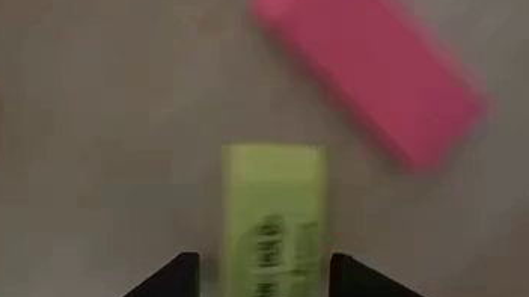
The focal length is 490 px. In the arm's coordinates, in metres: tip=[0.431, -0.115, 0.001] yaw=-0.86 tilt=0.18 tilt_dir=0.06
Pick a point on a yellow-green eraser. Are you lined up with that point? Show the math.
Yellow-green eraser: pixel (270, 251)
Spot straight below the gripper: (267, 275)
Offset right in the picture ≈ 0.001 m
Offset up in the picture ≈ 0.006 m
Picture right, in the arm's axes = (cos(yaw), sin(yaw)) = (cos(-0.86), sin(-0.86)) = (0.652, -0.758)
Picture up, in the arm's axes = (-sin(yaw), cos(yaw)) = (0.758, 0.652)
Move = offset right × picture right + offset up × picture up = 0.001 × (0.652, -0.758) + 0.006 × (0.758, 0.652) = (0.005, 0.003) m
New position = tip + move = (0.431, -0.115) + (0.005, 0.003) = (0.436, -0.112) m
Length of the move = √(0.005² + 0.003²) = 0.006 m
Lined up (within 0.02 m)? 0.006 < 0.02, so yes
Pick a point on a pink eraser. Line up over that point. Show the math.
Pink eraser: pixel (369, 50)
Spot straight below the gripper: (267, 275)
Offset right in the picture ≈ 0.020 m
Offset up in the picture ≈ 0.049 m
Picture right, in the arm's axes = (cos(yaw), sin(yaw)) = (cos(-0.86), sin(-0.86)) = (0.652, -0.758)
Picture up, in the arm's axes = (-sin(yaw), cos(yaw)) = (0.758, 0.652)
Move = offset right × picture right + offset up × picture up = 0.020 × (0.652, -0.758) + 0.049 × (0.758, 0.652) = (0.050, 0.017) m
New position = tip + move = (0.431, -0.115) + (0.050, 0.017) = (0.481, -0.098) m
Length of the move = √(0.050² + 0.017²) = 0.053 m
Lined up before moving (within 0.02 m)? 0.053 ≥ 0.02, so no
